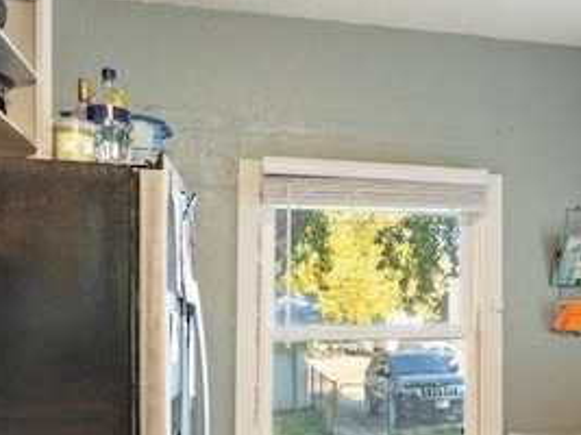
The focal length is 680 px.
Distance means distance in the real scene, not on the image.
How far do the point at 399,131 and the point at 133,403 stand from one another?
1583 mm

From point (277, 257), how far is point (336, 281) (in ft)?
0.79

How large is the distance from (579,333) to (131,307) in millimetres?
1847

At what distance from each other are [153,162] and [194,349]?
723 mm

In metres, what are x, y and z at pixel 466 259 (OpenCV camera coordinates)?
(0.72, 0.17, 2.75)

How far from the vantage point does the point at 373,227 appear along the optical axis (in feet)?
9.05

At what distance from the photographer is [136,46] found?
9.15ft

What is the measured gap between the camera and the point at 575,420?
2.61 meters

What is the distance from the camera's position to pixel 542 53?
9.35 ft

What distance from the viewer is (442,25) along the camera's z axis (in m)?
2.77

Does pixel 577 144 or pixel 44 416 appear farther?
pixel 577 144

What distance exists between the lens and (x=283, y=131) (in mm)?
2757

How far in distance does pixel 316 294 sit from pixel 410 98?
2.83ft

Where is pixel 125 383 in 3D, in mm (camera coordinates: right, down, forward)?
(-367, 389, 1647)

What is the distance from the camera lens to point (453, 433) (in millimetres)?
2656

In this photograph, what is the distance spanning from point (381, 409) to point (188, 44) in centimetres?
156

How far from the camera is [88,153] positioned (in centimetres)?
197

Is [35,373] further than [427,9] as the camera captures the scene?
No

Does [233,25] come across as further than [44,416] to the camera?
Yes

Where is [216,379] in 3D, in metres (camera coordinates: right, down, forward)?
(-0.26, 0.61, 2.60)

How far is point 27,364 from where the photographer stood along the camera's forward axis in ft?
5.46
